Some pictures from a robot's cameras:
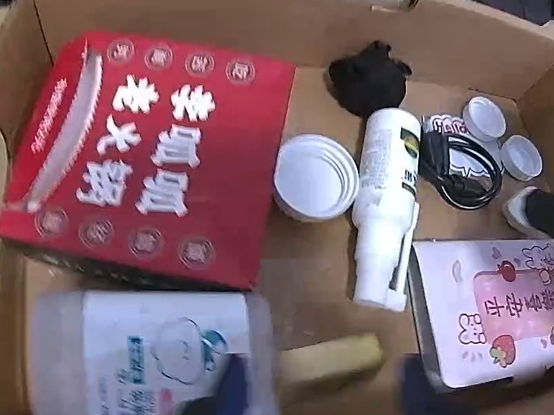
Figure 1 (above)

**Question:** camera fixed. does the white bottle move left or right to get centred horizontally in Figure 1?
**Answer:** left

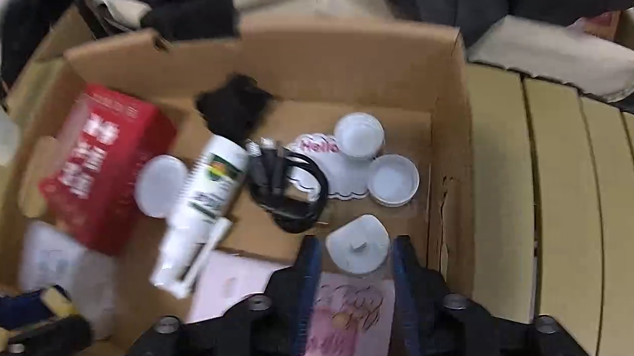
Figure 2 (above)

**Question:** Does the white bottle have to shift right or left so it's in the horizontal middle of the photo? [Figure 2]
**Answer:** right

